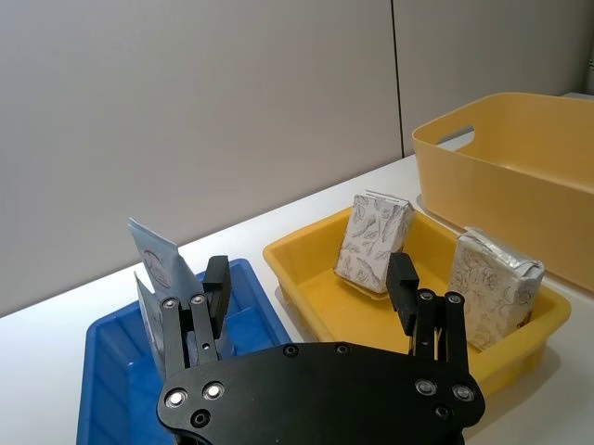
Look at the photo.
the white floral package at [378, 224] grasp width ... 0.060 metres
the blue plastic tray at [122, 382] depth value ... 0.361 metres
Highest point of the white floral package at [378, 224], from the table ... 0.102 metres
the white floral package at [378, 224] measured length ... 0.099 metres
